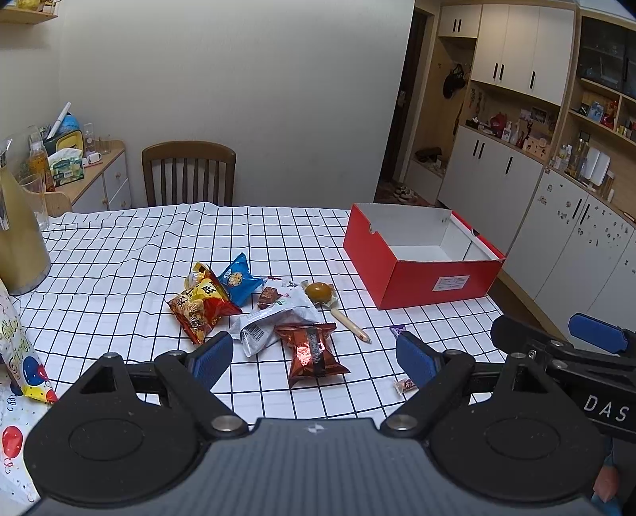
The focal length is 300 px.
Checking the spot at (x=216, y=45) against the spot at (x=327, y=281), the farther from the camera turns out to be the spot at (x=216, y=45).
In this image, the depth of the spot at (x=372, y=154) is roughly 146.2 centimetres.
Between the spot at (x=412, y=42) and the spot at (x=210, y=89), the one that comes first in depth is the spot at (x=210, y=89).
The vector from the spot at (x=327, y=281) to the spot at (x=332, y=356) has a length of 21.2 centimetres.
